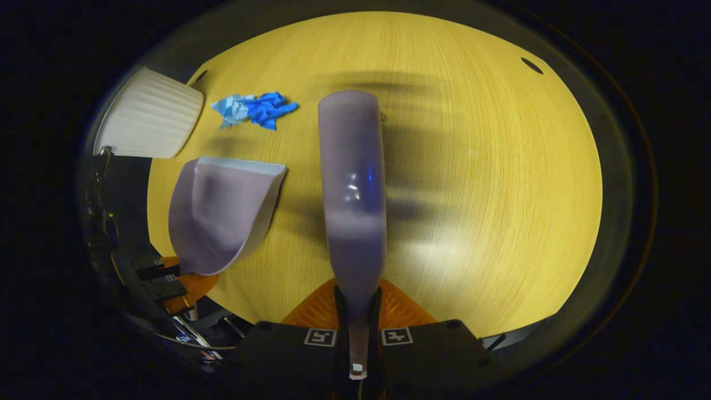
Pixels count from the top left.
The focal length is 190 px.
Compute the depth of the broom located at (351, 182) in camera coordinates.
90 mm

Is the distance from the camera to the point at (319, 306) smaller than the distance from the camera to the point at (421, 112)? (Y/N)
Y

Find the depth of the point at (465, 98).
161 mm

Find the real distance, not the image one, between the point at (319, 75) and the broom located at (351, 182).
211 mm

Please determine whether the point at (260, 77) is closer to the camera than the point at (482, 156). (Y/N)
N

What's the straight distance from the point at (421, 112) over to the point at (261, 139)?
200 mm

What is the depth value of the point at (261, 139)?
209 mm

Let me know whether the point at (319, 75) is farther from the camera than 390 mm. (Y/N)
N

